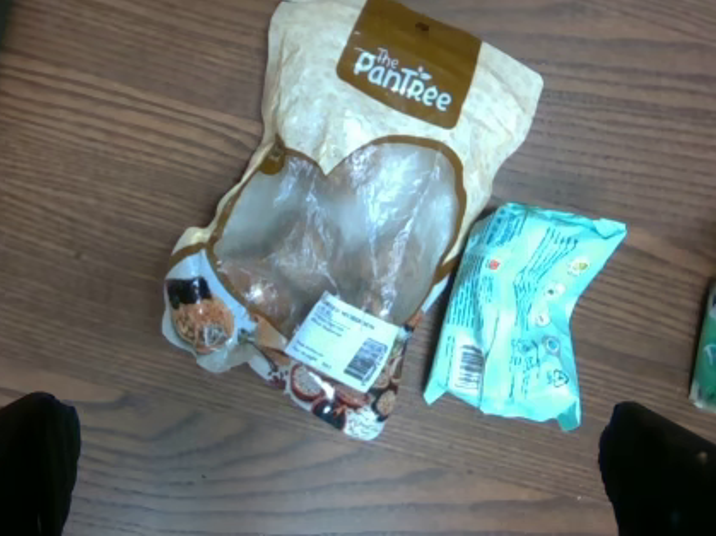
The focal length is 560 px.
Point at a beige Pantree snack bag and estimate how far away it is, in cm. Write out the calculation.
Pixel: (305, 280)
Edges: (259, 372), (425, 18)
Span in the image = √((425 − 259)² + (372 − 18)²) = 391 px
True span ≈ 20.9 cm
Distance = focal length × true span / span in the image = 560 × 20.9 / 391 = 29.9 cm
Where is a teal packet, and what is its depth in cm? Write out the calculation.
Pixel: (535, 255)
Edges: (500, 415), (549, 211)
Span in the image = √((549 − 500)² + (415 − 211)²) = 210 px
True span ≈ 11.2 cm
Distance = focal length × true span / span in the image = 560 × 11.2 / 210 = 29.9 cm
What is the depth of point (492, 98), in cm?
30.1
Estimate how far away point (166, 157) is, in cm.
30.4
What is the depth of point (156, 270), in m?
0.303
